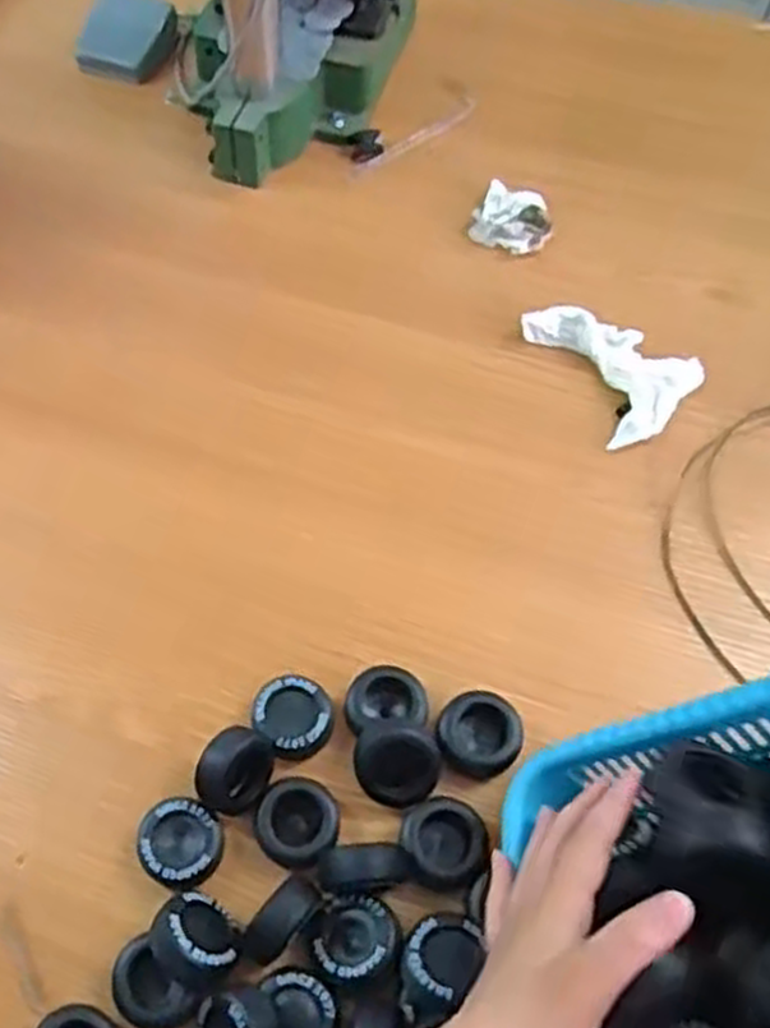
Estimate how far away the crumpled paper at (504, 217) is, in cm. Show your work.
Edges: (473, 210), (551, 235)
Actual span ≈ 6.9 cm
Span in the image = √((551 − 473)² + (235 − 210)²) = 82 px
Focal length ≈ 980 px
Distance from the camera = focal length × actual span ÷ span in the image = 980 × 6.9 ÷ 82 = 82.5 cm
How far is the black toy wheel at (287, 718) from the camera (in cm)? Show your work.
Edges: (292, 674), (292, 760)
Actual span ≈ 5.5 cm
Span in the image = 760 − 674 = 86 px
Distance from the camera = focal length × actual span ÷ span in the image = 980 × 5.5 ÷ 86 = 62.7 cm
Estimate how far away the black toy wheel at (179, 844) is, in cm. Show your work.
Edges: (179, 797), (179, 891)
Actual span ≈ 5.8 cm
Span in the image = 891 − 797 = 94 px
Distance from the camera = focal length × actual span ÷ span in the image = 980 × 5.8 ÷ 94 = 60.5 cm
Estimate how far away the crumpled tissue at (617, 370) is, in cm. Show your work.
Edges: (552, 306), (653, 438)
Actual span ≈ 12.8 cm
Span in the image = √((653 − 552)² + (438 − 306)²) = 166 px
Distance from the camera = focal length × actual span ÷ span in the image = 980 × 12.8 ÷ 166 = 75.6 cm
